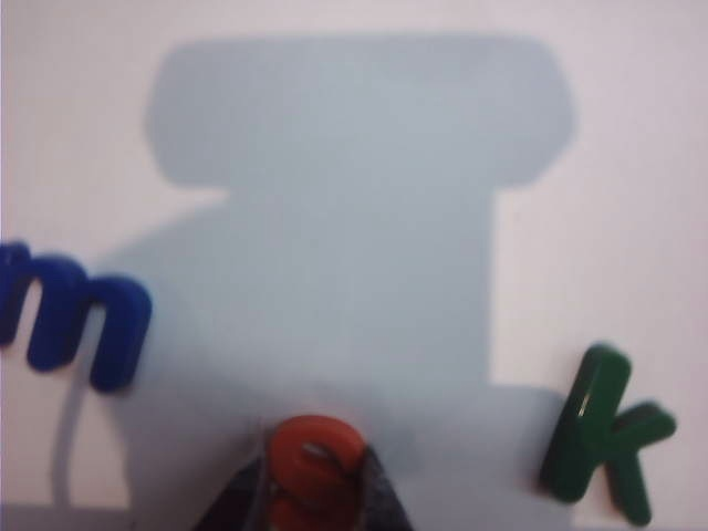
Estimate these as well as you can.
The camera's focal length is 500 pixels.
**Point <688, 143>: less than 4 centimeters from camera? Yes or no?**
No

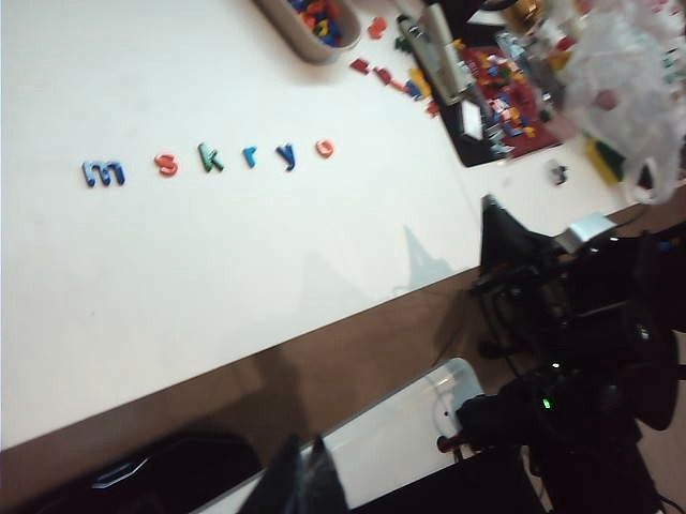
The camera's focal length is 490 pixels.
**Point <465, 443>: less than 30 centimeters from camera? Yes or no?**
No

